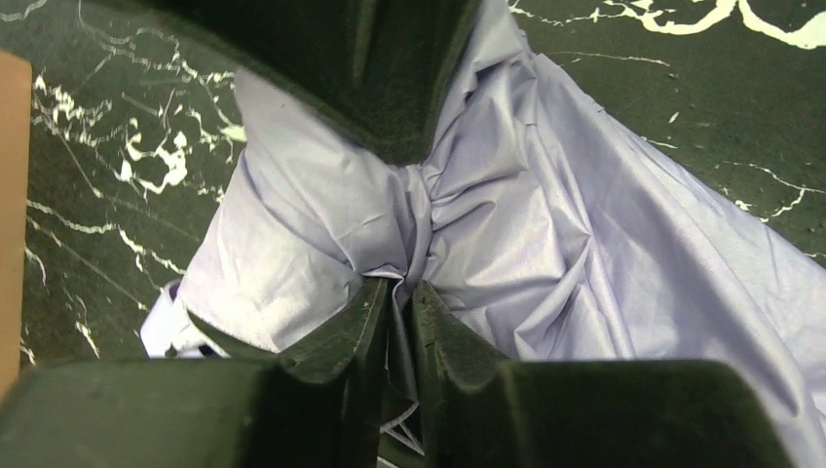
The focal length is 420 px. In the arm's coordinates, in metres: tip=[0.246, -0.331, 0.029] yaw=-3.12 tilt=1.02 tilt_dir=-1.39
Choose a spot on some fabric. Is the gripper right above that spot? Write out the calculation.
Fabric: at (592, 258)
Where the gripper would land: (407, 288)
Offset right in the picture ≈ 0.062 m
Offset up in the picture ≈ 0.009 m
Picture right, in the arm's axes = (cos(yaw), sin(yaw)) = (cos(-3.12), sin(-3.12)) = (-1.000, -0.022)
Picture up, in the arm's axes = (-sin(yaw), cos(yaw)) = (0.022, -1.000)
Move = offset right × picture right + offset up × picture up = 0.062 × (-1.000, -0.022) + 0.009 × (0.022, -1.000) = (-0.062, -0.010) m
Target = tip + move = (0.246, -0.331) + (-0.062, -0.010) = (0.184, -0.341) m
Length of the move = √((-0.062)² + (-0.010)²) = 0.063 m
Lined up (within 0.02 m)? 0.063 ≥ 0.02, so no
